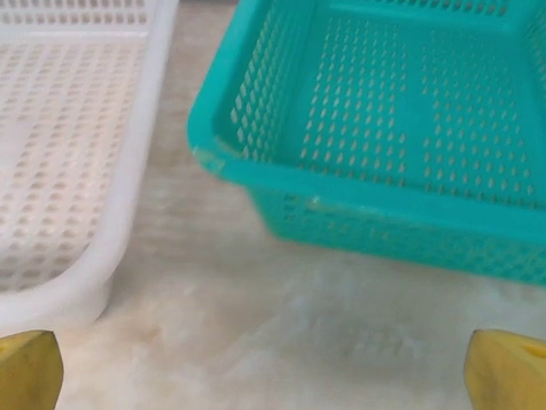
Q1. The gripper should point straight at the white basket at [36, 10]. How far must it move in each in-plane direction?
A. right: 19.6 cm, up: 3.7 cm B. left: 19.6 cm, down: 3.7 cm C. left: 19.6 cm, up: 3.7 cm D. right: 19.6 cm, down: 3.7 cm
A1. C

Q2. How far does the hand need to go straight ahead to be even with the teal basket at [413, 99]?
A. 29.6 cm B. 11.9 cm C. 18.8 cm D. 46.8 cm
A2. A

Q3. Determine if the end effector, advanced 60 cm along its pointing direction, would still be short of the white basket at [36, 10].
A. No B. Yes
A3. A

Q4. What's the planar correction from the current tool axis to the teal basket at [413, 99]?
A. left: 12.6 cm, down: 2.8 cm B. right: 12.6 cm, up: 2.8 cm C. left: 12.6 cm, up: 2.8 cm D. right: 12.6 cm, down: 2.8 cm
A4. D

